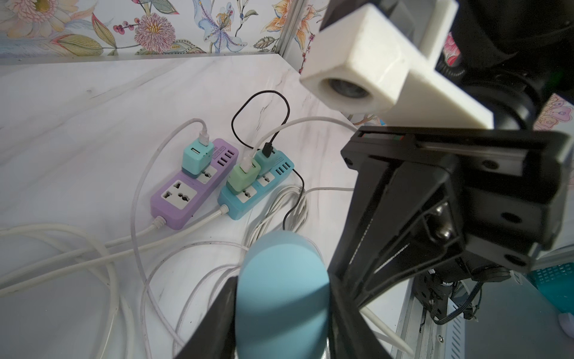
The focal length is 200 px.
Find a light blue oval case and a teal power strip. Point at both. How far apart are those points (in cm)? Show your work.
Light blue oval case: at (284, 292), depth ~ 7.7 cm
Teal power strip: at (242, 202), depth ~ 31.0 cm
Difference across the image ~ 6.5 cm
Depth difference = 31.0 - 7.7 = 23.3 cm
Distance = sqrt(difference across the image**2 + depth difference**2) = sqrt(6.5**2 + 23.3**2) = 24.2 cm
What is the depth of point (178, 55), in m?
0.525
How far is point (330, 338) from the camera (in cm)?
8.4
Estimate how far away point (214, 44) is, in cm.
59.7
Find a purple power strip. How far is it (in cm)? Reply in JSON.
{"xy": [180, 197], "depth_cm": 27.6}
